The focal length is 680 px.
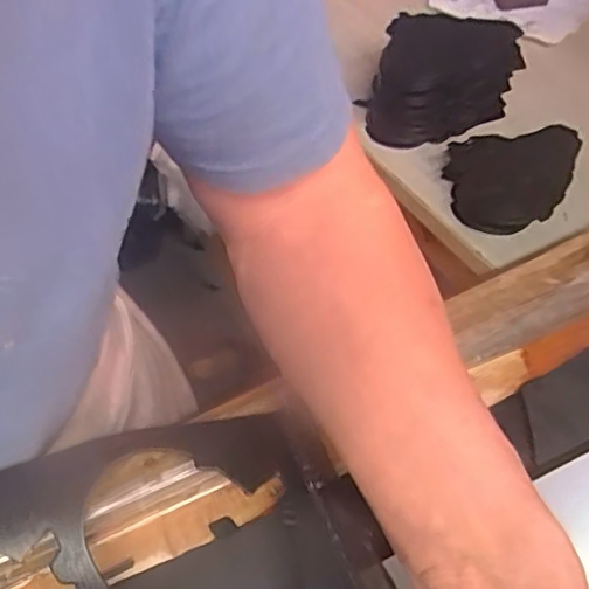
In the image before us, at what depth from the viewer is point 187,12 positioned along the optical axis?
252 millimetres

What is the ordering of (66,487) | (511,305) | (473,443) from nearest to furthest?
(473,443) → (66,487) → (511,305)

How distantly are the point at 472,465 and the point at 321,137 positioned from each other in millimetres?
154

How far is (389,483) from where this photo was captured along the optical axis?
276 millimetres

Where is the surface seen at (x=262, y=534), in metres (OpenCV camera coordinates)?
(-0.017, 0.124, 0.337)

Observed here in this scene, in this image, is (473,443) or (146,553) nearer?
(473,443)

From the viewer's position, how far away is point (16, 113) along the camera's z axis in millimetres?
215

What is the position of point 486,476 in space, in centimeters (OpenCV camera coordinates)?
(7.5, 7.2, 26.4)

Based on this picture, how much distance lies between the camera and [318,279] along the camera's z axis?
12.44 inches

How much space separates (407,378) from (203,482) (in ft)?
0.447

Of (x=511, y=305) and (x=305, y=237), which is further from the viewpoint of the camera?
(x=511, y=305)

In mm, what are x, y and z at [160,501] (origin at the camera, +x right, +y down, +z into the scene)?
(-71, 110, 347)

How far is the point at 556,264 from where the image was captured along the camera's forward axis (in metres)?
0.432

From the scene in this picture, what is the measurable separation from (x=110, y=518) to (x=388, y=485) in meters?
0.151

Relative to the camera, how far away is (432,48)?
0.832 m

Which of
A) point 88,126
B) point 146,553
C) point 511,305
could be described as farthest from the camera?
point 511,305

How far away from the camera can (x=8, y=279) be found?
244 millimetres

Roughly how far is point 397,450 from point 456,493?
2.9 centimetres

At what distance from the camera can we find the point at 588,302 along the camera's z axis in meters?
0.432

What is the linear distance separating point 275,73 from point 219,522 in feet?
0.716

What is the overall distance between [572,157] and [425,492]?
587 millimetres

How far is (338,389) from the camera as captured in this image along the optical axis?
29.8 centimetres
